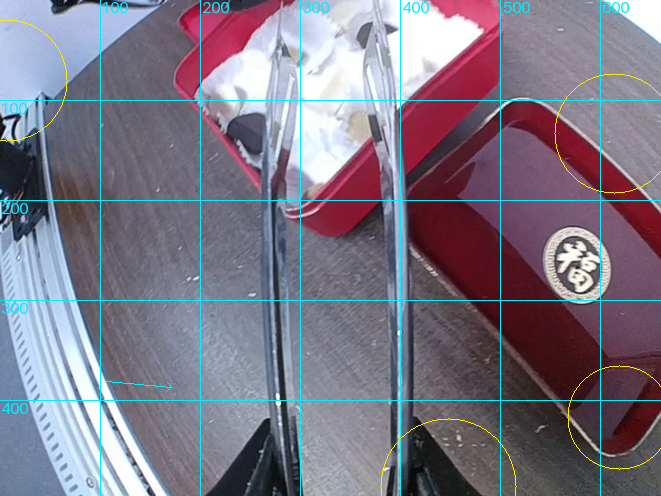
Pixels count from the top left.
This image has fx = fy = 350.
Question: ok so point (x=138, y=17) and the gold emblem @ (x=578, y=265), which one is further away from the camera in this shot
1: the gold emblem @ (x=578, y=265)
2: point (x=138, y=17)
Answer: 2

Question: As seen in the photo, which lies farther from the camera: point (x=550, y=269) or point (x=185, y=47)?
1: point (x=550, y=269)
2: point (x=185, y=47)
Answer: 2

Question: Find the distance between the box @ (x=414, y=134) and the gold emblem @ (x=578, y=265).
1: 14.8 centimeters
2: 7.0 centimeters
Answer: 1

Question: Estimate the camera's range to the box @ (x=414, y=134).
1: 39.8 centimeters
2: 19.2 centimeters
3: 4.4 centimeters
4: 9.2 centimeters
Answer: 2

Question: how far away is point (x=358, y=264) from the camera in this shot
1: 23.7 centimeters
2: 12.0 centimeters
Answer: 1

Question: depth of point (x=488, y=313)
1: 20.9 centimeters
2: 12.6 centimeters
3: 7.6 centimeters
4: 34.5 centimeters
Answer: 1

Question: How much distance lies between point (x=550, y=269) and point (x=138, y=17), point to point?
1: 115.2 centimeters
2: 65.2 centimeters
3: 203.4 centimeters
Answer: 2

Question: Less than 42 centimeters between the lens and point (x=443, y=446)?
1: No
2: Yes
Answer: 2

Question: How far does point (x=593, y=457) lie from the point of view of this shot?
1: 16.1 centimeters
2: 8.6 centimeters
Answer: 1

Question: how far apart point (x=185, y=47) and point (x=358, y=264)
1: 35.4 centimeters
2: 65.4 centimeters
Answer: 1

